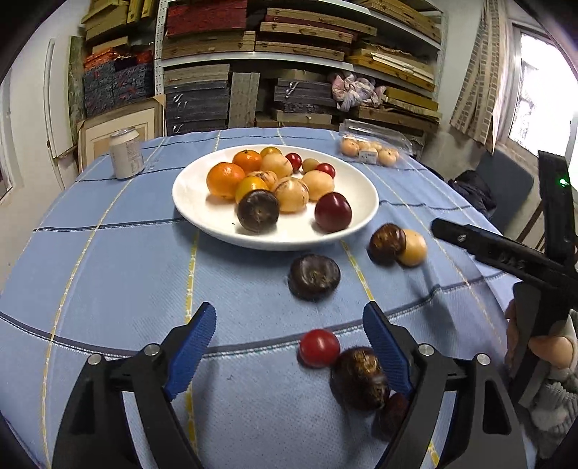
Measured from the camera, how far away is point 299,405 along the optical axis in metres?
0.118

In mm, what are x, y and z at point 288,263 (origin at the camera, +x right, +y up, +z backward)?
(-1, -17, -211)

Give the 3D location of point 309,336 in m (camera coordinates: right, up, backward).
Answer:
(0.013, -0.060, -0.139)

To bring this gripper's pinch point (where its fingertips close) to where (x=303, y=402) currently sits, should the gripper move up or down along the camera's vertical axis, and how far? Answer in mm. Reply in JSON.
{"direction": "down", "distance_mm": 69}

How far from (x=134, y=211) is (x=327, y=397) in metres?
0.309

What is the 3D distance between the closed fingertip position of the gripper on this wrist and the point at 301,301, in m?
0.052

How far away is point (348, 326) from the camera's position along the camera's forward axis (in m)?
0.166

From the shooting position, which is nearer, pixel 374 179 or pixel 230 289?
pixel 230 289

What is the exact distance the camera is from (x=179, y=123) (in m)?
1.071

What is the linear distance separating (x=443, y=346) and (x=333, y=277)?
12.5 cm

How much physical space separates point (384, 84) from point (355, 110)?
1.216ft

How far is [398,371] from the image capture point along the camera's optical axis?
0.069m

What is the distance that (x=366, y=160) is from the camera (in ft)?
1.455

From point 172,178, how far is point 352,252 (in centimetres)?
30.2

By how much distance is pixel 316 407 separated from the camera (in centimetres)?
11.8

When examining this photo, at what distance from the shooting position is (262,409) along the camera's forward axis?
114 millimetres

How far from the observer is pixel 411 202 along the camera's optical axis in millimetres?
336

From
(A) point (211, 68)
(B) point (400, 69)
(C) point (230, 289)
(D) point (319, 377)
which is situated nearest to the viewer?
(D) point (319, 377)

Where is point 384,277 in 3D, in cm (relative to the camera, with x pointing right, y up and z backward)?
(9.5, -3.2, -20.9)

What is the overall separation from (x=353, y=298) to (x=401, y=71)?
1.591 m

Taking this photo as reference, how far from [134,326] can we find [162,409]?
0.131m

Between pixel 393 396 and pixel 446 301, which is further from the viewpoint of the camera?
pixel 446 301

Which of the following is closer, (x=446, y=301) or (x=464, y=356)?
(x=464, y=356)

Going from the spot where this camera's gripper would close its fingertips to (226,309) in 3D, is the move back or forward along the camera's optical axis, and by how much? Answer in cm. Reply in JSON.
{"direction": "forward", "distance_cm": 3.7}

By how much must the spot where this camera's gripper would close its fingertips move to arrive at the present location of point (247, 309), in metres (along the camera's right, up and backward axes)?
(-0.034, -0.016, -0.039)

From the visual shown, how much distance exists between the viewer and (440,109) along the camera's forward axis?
1.185m

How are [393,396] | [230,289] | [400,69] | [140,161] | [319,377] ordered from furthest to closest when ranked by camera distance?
[400,69]
[140,161]
[230,289]
[319,377]
[393,396]
